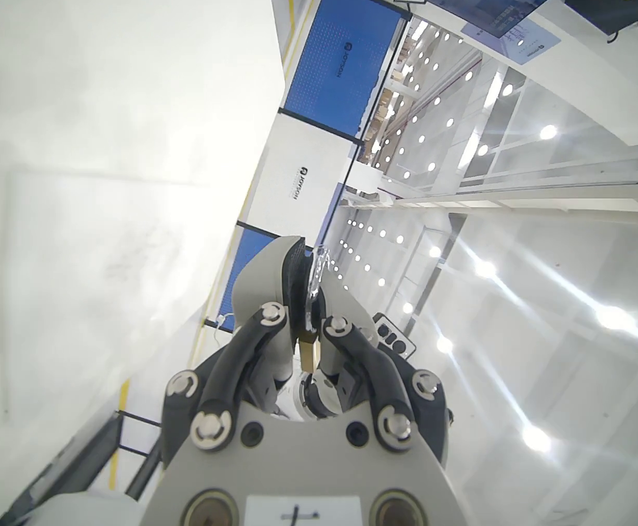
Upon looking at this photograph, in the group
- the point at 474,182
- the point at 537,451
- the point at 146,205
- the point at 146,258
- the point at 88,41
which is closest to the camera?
the point at 88,41

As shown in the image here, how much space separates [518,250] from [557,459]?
11.555 feet

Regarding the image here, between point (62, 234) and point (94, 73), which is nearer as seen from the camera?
point (94, 73)

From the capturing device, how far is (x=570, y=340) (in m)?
3.730

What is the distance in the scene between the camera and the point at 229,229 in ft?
1.959

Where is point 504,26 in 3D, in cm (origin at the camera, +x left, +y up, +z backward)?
(-141.2, 179.7, -171.7)

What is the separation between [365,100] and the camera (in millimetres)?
2776

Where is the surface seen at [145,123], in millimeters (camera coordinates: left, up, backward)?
(148, 119, -199)

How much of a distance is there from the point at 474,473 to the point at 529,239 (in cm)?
466.1

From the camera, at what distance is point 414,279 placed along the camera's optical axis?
682.3 centimetres

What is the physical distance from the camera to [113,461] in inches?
76.16

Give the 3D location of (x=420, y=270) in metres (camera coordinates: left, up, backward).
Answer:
(-2.717, -0.201, -6.687)

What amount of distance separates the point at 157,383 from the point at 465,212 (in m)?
6.642

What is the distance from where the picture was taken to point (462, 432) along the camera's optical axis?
16.595ft

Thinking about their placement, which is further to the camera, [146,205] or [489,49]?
[489,49]

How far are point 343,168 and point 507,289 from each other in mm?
4181

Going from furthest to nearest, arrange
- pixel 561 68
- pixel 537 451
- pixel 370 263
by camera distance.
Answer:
1. pixel 370 263
2. pixel 537 451
3. pixel 561 68

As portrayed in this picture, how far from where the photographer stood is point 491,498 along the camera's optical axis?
4.246 m

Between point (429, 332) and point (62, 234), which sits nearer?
point (62, 234)

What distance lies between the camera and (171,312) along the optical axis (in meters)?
0.427

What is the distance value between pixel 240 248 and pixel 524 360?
5180 mm

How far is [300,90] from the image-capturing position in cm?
276.0

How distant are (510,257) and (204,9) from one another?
6061mm
